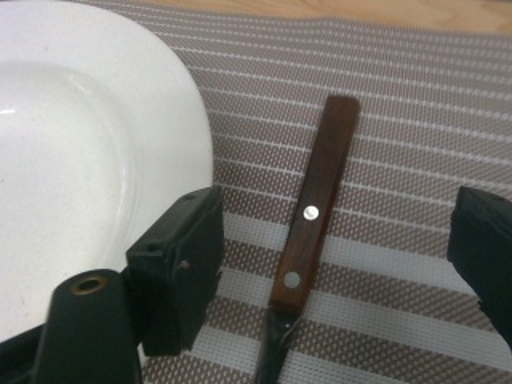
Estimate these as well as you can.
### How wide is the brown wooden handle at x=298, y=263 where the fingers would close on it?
Around 1.4 centimeters across.

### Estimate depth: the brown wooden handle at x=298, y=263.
About 13.0 centimeters.

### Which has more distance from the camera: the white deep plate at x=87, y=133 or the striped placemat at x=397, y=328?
The white deep plate, it's more distant.

